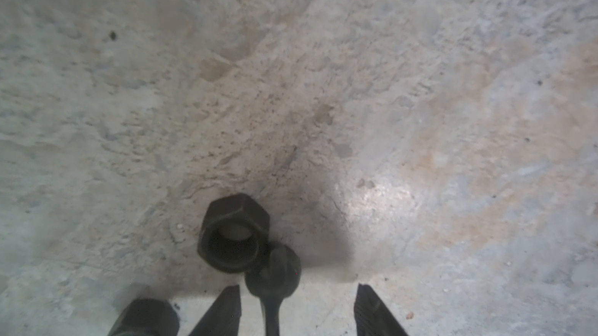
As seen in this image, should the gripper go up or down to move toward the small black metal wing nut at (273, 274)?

up

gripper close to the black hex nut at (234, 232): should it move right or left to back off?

right

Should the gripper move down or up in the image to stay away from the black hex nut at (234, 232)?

down

